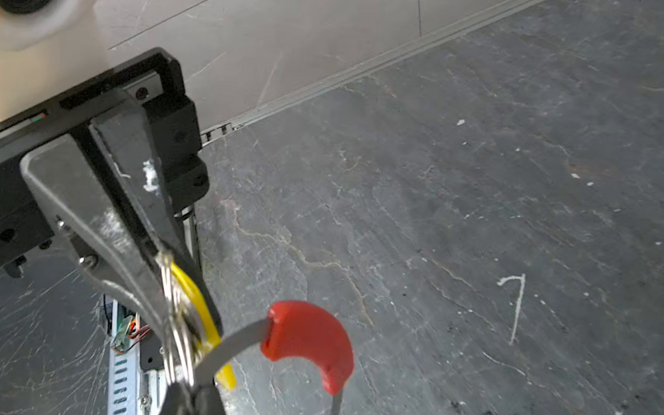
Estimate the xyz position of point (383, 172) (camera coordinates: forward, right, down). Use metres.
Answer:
(0.599, 0.058, -0.044)

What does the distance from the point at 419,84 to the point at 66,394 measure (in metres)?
0.623

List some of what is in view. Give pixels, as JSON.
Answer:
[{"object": "silver split rings", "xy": [180, 338]}]

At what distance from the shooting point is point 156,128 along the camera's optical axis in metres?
0.168

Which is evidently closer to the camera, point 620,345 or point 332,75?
point 620,345

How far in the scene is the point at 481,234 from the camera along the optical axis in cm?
53.6

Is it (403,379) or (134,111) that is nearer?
(134,111)

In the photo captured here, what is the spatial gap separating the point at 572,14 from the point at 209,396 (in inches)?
29.51

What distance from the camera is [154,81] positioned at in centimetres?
16.2

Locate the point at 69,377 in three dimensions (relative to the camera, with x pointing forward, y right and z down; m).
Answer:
(0.504, -0.334, 0.209)

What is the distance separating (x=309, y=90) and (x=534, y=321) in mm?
428

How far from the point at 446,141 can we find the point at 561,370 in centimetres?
26.0

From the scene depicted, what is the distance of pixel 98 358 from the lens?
0.511 metres

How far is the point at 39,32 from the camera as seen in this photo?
0.096m

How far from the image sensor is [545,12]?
27.71 inches

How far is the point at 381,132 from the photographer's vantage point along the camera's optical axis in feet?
2.091

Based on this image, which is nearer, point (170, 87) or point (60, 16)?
point (60, 16)

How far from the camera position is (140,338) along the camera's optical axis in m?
0.514
